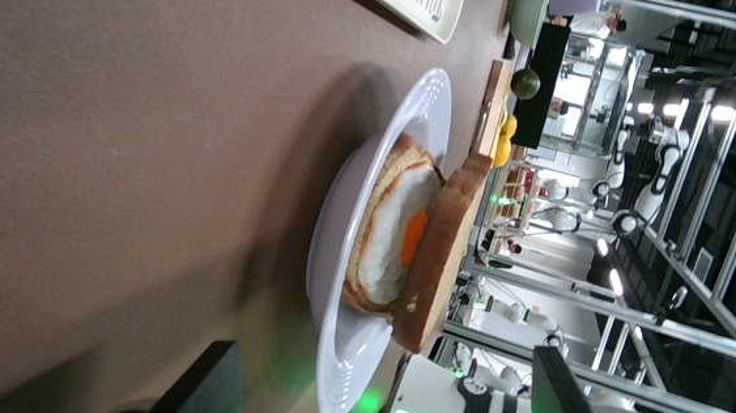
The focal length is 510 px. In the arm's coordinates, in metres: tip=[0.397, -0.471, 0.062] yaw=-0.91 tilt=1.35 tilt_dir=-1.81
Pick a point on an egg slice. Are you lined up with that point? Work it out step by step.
Egg slice: pixel (391, 235)
Going straight down, the gripper lands at: (198, 304)
Gap right in the picture ≈ 0.090 m
Gap up in the picture ≈ -0.084 m (as if seen from straight overhead; perspective puts the point's pixel above the landing spot)
Picture right, in the arm's axes = (cos(yaw), sin(yaw)) = (cos(-0.91), sin(-0.91)) = (0.614, -0.790)
Picture up, in the arm's axes = (-sin(yaw), cos(yaw)) = (0.790, 0.614)
Move = gap right × picture right + gap up × picture up = 0.090 × (0.614, -0.790) + (-0.084) × (0.790, 0.614) = (-0.011, -0.123) m
New position = tip + move = (0.397, -0.471) + (-0.011, -0.123) = (0.386, -0.594) m
Length of the move = √((-0.011)² + (-0.123)²) = 0.123 m
Lined up (within 0.02 m)? 0.123 ≥ 0.02, so no
